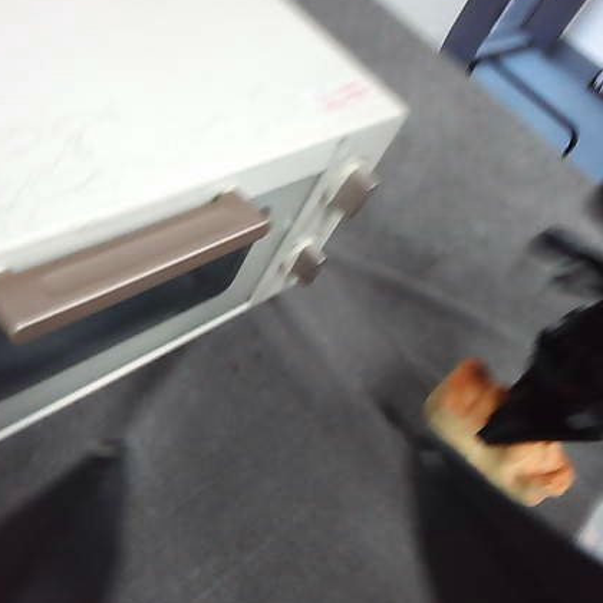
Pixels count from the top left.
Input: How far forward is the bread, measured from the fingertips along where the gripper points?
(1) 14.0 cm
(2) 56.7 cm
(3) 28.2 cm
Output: (3)
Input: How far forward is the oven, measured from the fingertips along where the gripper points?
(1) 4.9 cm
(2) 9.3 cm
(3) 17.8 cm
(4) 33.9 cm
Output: (3)
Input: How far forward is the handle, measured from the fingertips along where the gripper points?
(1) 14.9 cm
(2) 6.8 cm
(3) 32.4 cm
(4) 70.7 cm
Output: (1)
